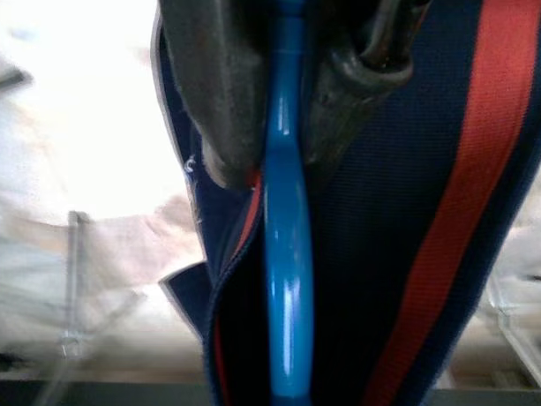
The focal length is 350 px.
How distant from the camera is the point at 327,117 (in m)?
0.064

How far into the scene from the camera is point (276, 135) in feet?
0.215

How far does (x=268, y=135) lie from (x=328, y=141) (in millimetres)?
12

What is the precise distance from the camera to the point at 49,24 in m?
0.698

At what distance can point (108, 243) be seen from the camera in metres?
1.014

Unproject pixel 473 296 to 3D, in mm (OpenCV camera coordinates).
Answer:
(56, 26, 96)

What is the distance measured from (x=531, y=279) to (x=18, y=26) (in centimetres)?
142.7

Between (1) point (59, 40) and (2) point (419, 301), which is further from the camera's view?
(1) point (59, 40)

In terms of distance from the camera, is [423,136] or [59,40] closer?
[423,136]

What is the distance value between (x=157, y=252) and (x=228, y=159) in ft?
3.357

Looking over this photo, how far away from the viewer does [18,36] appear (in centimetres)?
71.3

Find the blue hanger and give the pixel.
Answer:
(285, 258)

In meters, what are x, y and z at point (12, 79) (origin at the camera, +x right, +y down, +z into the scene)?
(-0.564, -0.270, 0.761)

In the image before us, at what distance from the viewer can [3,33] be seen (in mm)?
713

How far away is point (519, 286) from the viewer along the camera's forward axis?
3.392 feet

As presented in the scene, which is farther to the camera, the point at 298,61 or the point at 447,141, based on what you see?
the point at 447,141

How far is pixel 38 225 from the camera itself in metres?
0.985

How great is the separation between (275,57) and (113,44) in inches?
30.91
